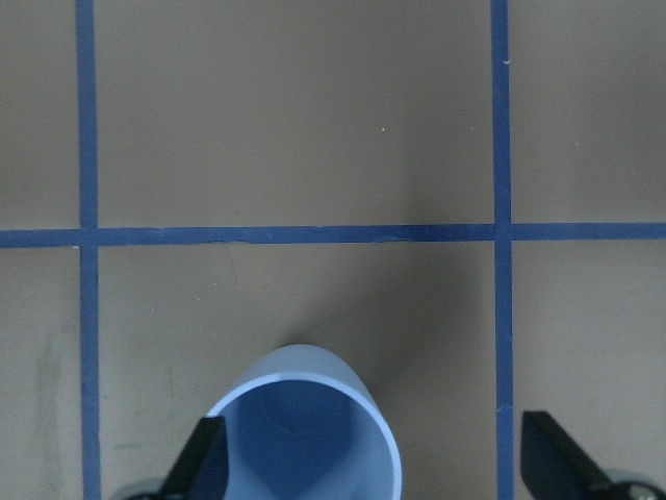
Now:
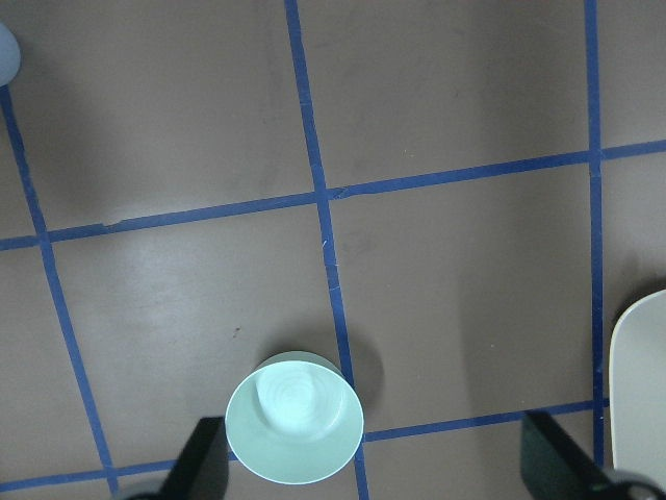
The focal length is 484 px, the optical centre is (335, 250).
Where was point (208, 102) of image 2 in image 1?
out of view
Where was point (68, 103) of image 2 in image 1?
out of view
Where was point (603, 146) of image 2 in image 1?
out of view
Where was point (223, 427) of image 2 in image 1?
on the gripper
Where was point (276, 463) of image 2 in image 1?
out of view
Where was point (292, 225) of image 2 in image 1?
out of view
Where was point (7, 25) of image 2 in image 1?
out of view
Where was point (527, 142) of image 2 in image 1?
out of view
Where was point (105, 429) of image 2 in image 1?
out of view
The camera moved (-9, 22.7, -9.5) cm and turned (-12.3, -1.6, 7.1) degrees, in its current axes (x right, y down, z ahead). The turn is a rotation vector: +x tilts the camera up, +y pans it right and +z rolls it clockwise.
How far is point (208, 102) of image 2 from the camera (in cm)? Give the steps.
Match in image 1: out of view, so can't triangulate
Depth ~ 39.6 cm
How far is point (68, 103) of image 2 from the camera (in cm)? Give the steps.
Match in image 1: out of view, so can't triangulate
Depth ~ 39.4 cm
